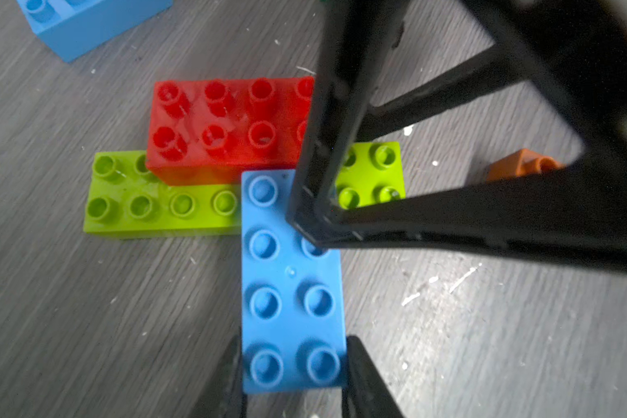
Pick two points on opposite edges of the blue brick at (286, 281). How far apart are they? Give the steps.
Actual size ≈ 3.1 cm
Opposite edges: (242, 282), (341, 280)
Apparent size = √((341 − 242)² + (282 − 280)²) = 99 px
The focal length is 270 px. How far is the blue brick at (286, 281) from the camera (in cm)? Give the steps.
Depth = focal length × actual size / apparent size = 270 × 3.1 / 99 = 8.5 cm
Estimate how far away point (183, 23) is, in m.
0.149
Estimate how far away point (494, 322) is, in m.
0.120
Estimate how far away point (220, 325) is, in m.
0.116
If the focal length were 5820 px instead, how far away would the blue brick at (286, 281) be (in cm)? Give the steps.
Depth = focal length × actual size / apparent size = 5820 × 3.1 / 99 = 182.2 cm
